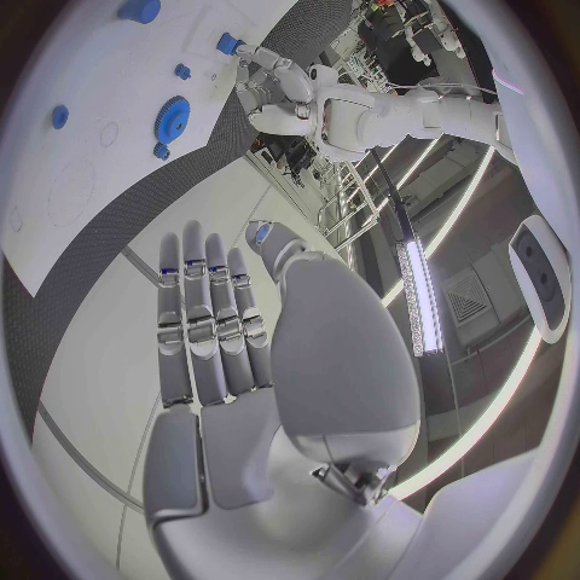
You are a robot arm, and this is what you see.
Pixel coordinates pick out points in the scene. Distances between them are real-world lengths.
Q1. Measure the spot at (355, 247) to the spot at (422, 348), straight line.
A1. 2.086 m

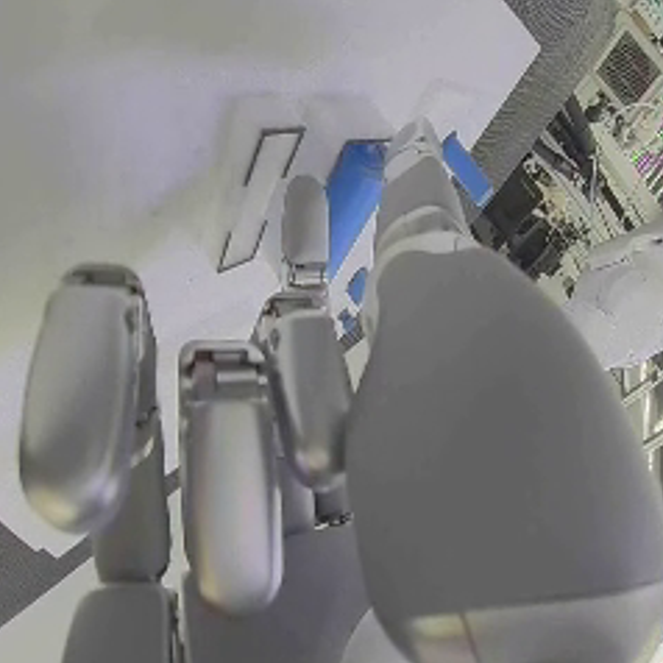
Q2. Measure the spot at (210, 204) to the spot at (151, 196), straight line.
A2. 0.026 m

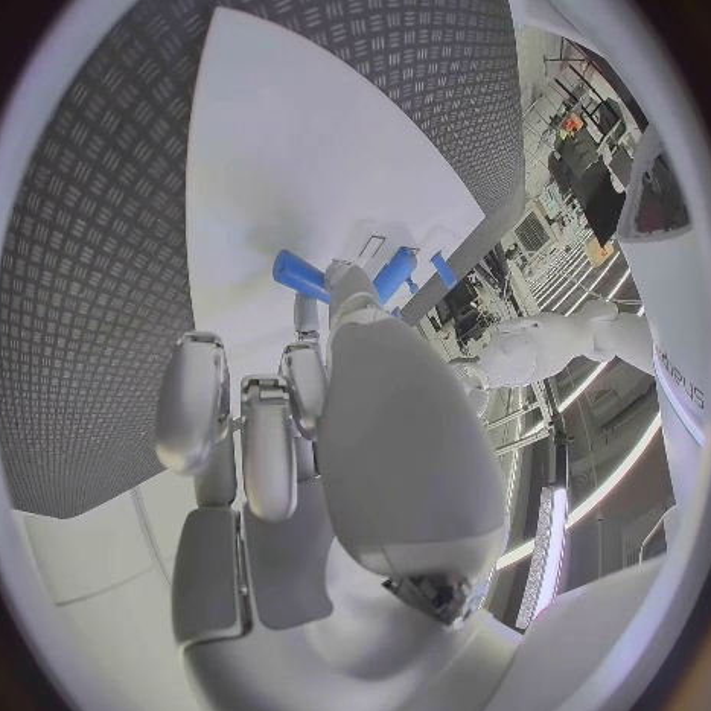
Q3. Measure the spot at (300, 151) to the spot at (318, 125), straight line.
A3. 0.014 m

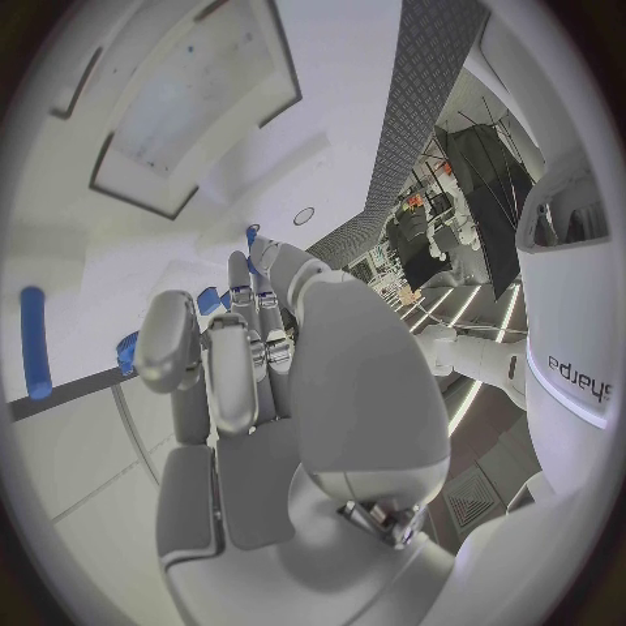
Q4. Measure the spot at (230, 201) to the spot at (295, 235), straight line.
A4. 0.102 m

